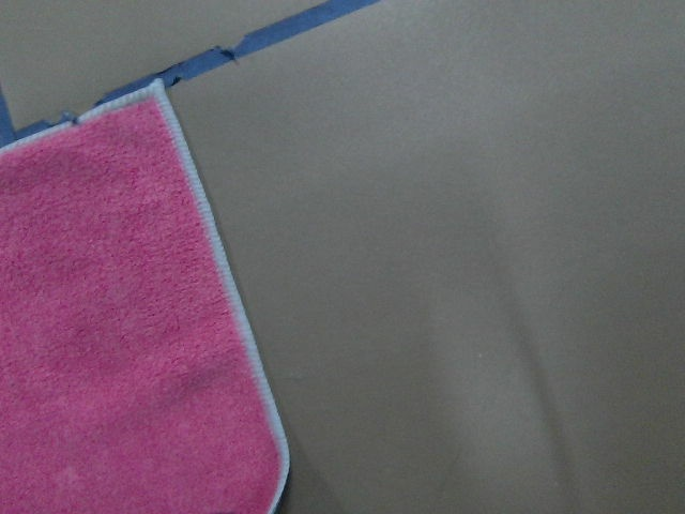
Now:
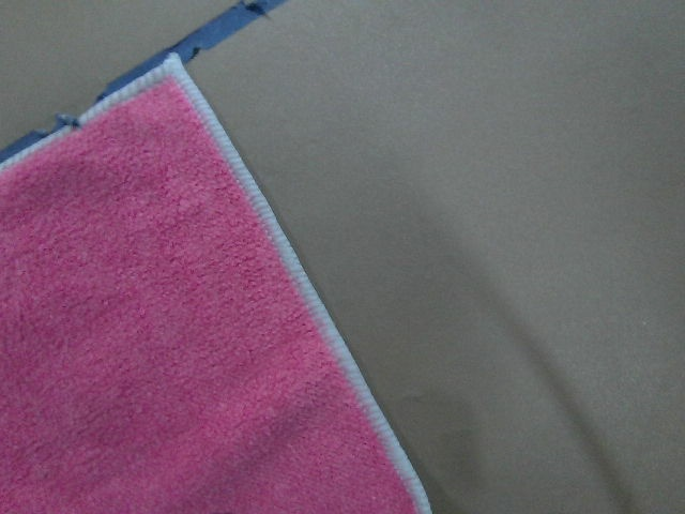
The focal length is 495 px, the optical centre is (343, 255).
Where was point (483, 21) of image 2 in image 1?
[402, 95]
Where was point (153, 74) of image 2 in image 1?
[140, 93]
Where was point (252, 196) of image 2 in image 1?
[199, 202]
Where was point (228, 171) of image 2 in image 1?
[184, 179]
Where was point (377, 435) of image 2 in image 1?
[261, 401]
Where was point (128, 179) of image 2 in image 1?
[108, 171]
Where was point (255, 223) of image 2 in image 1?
[197, 223]
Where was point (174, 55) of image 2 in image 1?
[159, 80]
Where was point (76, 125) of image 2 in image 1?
[75, 123]
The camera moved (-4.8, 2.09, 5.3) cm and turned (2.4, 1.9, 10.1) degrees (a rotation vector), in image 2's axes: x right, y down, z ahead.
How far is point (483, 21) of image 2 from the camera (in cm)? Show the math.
Match in image 1: (402, 95)
Lens distortion: small
Without the rotation = (402, 95) rotated by (-2.4, -1.9, -10.1) degrees = (358, 112)
Shift in x = 358 - 483 = -125 px
Pixels from centre = 358 - 343 = 15 px
Depth = (focal length * move right - pixels from centre * move ahead) / shift = (495 * (-4.8) - 15 * 5.3) / (-125) = (-2376 - 79.5) / (-125) = -2455.5 / (-125) = 19.6 cm
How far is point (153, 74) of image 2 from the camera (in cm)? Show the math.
Match in image 1: (140, 93)
Lens distortion: small
Without the rotation = (140, 93) rotated by (-2.4, -1.9, -10.1) degrees = (99, 153)
Shift in y = 153 - 74 = 79 px
Pixels from centre = 153 - 255 = -102 px
Depth = (focal length * move down - pixels from centre * move ahead) / shift = (495 * 2.09 - (-102) * 5.3) / 79 = (1034.55 - (-540.6)) / 79 = 1575.15 / 79 = 19.9 cm
